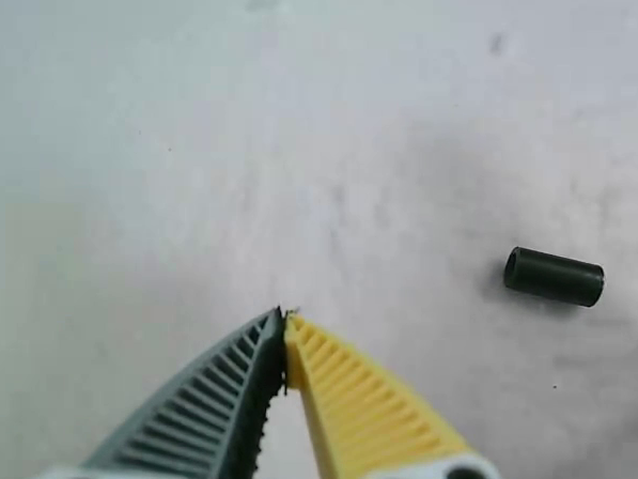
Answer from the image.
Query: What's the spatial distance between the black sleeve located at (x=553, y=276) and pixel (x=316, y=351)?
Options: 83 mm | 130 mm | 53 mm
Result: 130 mm
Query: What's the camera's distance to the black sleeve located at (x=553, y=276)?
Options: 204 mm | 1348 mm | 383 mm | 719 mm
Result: 204 mm
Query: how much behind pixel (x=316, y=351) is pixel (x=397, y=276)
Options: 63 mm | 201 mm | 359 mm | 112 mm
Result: 112 mm
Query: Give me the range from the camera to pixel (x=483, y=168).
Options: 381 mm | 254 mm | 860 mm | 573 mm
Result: 254 mm
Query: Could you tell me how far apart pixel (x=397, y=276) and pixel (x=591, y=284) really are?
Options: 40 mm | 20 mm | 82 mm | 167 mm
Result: 82 mm
